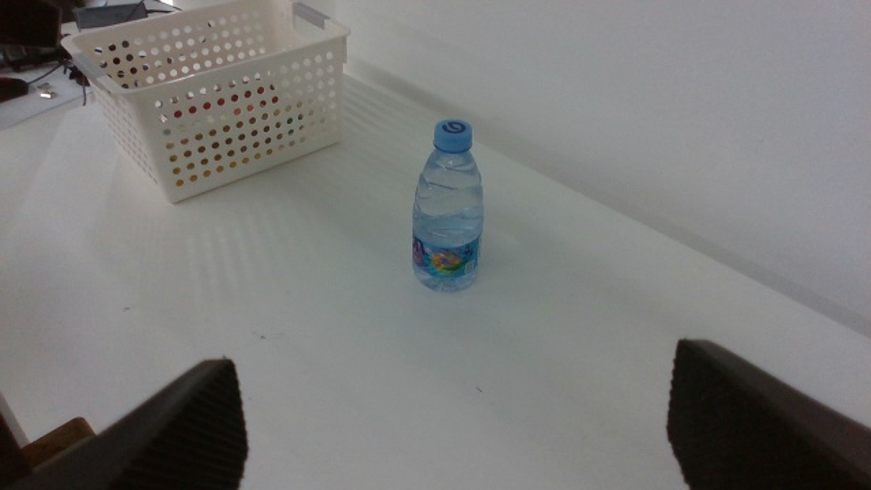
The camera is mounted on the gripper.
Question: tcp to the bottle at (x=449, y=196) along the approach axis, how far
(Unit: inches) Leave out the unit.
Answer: 15.9

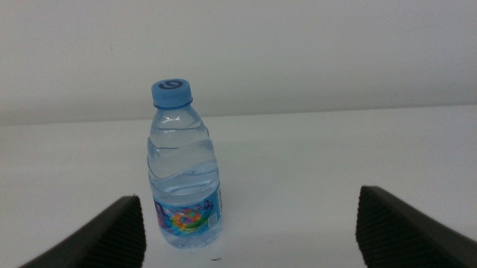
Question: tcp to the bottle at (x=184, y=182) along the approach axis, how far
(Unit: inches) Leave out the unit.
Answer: 6.3

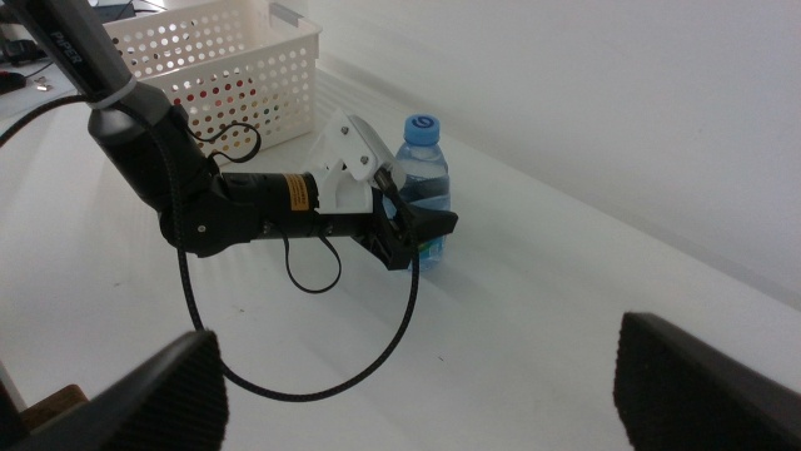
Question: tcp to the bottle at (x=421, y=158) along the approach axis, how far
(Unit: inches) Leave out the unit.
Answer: 15.6

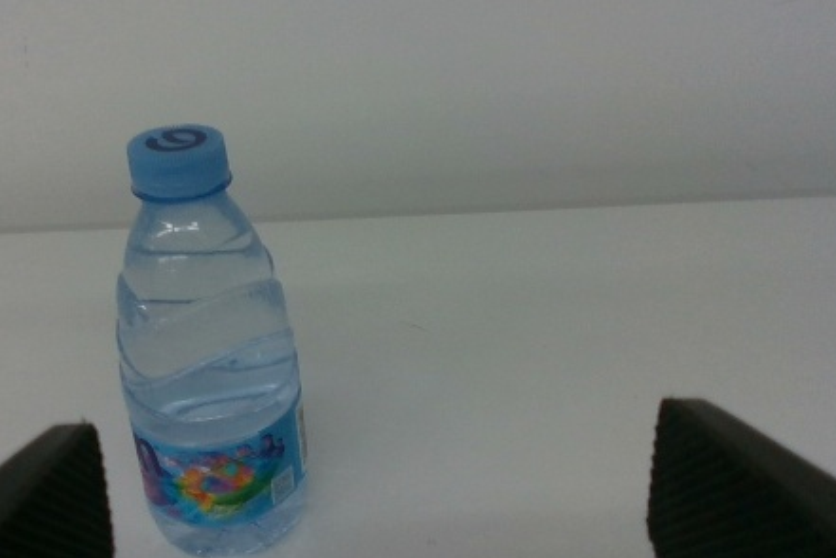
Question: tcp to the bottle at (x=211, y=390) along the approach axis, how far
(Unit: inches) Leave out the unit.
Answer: 6.3

